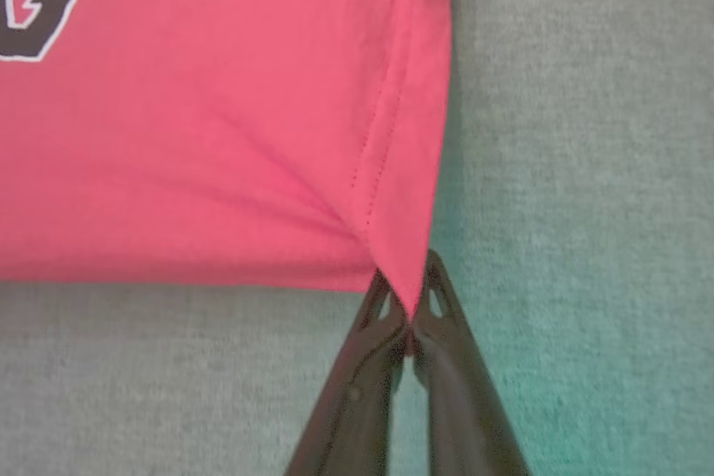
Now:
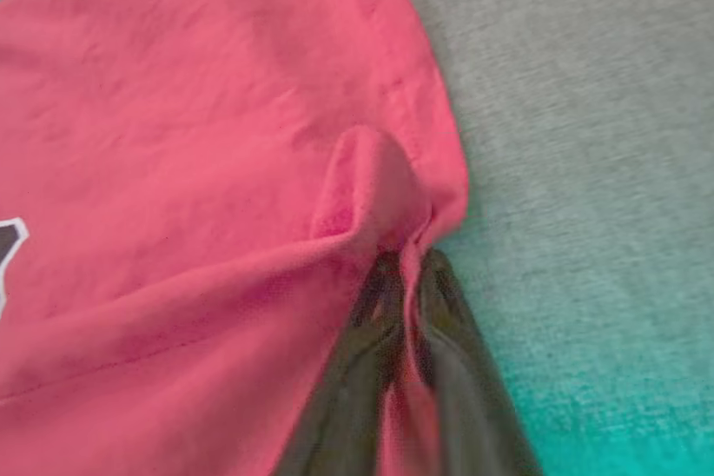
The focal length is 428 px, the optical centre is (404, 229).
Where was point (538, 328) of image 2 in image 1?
[548, 344]
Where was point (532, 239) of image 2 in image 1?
[563, 275]
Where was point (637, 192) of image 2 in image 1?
[653, 261]
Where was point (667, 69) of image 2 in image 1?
[713, 162]
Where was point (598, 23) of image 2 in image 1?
[674, 97]
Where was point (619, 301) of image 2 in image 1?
[612, 340]
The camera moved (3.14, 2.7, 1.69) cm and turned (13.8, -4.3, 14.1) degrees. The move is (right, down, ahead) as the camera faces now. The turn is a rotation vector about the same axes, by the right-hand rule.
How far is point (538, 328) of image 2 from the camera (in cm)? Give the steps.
Match in image 1: (548, 344)
Lens distortion: small
Without the rotation = (548, 344) rotated by (-13.8, 4.3, -14.1) degrees = (641, 420)
Parallax in x = 641 - 538 = 103 px
Pixels from centre = 641 - 404 = 237 px
Depth = (focal length * move right - pixels from centre * move ahead) / parallax = (428 * 3.14 - 237 * 1.69) / 103 = (1343.92 - 400.53) / 103 = 943.39 / 103 = 9.2 cm
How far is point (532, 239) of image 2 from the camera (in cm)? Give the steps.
Match in image 1: (563, 275)
Lens distortion: small
Without the rotation = (563, 275) rotated by (-13.8, 4.3, -14.1) degrees = (629, 338)
Parallax in y = 338 - 239 = 99 px
Pixels from centre = 338 - 229 = 109 px
Depth = (focal length * move down - pixels from centre * move ahead) / parallax = (428 * 2.7 - 109 * 1.69) / 99 = (1155.6 - 184.21) / 99 = 971.39 / 99 = 9.8 cm
